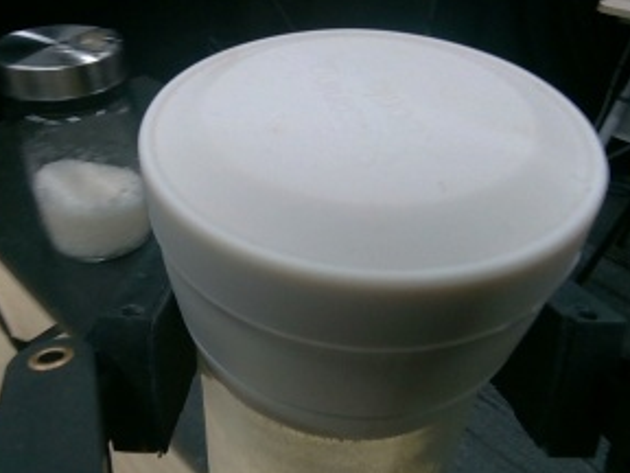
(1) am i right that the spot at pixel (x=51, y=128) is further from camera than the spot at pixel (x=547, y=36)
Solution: no
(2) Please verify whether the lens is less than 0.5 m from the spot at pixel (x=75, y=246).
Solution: yes
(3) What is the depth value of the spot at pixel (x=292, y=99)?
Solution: 0.067 m
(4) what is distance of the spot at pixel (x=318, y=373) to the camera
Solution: 0.057 m
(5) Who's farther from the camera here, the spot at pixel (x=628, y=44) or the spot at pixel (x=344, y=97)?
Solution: the spot at pixel (x=628, y=44)
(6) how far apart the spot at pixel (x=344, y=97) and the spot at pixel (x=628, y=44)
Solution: 2.671 m
